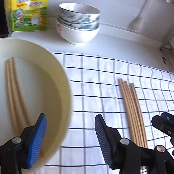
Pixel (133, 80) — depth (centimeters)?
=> 37.0 cm, roughly.
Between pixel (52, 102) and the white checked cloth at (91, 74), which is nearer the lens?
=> Pretty sure it's pixel (52, 102).
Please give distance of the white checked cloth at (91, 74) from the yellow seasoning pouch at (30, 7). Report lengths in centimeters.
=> 30.1 cm
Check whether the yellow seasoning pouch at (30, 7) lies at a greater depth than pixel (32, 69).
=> yes
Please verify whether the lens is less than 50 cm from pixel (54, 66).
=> yes
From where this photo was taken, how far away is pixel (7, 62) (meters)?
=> Depth: 0.258 m.
